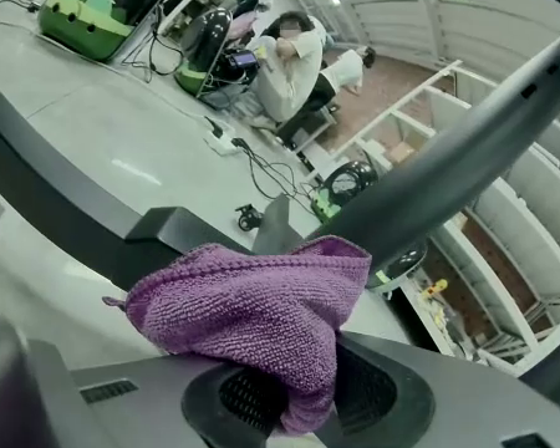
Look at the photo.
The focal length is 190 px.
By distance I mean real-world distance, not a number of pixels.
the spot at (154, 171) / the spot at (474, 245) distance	1982 millimetres
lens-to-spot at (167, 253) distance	94 millimetres
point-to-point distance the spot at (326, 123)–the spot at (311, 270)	2922 millimetres
